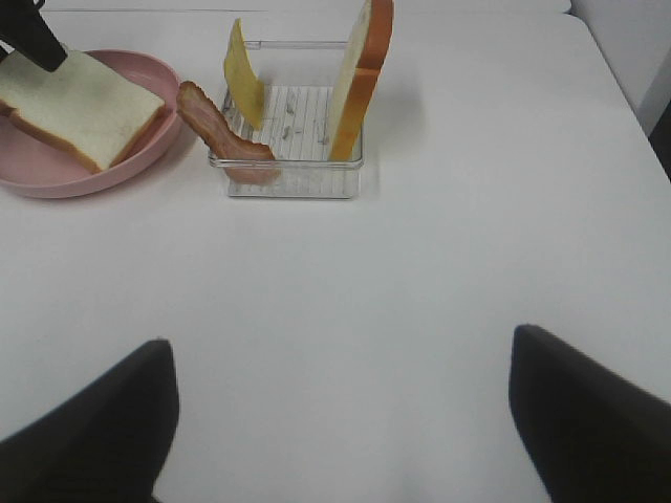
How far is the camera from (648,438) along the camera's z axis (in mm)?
73

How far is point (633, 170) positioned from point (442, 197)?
182 millimetres

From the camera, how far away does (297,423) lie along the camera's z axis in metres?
0.347

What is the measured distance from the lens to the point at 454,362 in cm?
37.2

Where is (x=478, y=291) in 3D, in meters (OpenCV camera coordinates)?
(0.112, 0.047, 0.409)

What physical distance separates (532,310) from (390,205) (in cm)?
14.8

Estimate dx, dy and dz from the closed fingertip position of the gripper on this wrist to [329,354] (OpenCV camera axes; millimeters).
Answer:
(-4, 57, 257)

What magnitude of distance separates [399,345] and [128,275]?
0.736 feet

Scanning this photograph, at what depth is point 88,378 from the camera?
0.371 m

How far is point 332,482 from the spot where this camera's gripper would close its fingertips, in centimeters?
23.7

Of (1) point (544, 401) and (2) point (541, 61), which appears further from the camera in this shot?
(2) point (541, 61)

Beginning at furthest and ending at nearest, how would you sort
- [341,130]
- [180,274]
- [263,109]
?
[263,109], [341,130], [180,274]

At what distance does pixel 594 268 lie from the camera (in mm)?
422

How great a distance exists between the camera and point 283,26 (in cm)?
66.4

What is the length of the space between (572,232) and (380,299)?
0.179m

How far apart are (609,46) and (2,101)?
62.4 cm

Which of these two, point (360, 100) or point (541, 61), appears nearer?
point (360, 100)

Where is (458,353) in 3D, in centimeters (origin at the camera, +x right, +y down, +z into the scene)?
(8.8, 8.7, 37.6)

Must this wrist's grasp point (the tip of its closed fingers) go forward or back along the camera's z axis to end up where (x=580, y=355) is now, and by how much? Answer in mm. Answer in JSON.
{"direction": "back", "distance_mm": 18}

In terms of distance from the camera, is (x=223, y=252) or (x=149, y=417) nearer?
(x=149, y=417)

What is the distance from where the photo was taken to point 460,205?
468 mm

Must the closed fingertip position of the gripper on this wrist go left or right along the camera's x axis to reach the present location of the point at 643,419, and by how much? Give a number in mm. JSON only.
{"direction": "right", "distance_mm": 46}

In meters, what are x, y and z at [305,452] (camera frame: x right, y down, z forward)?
(-0.019, 0.140, 0.335)

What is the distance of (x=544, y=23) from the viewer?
65.4 cm

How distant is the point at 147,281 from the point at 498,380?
0.909 ft

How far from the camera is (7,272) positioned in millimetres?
430

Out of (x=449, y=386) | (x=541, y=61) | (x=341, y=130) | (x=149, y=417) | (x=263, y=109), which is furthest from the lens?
(x=541, y=61)
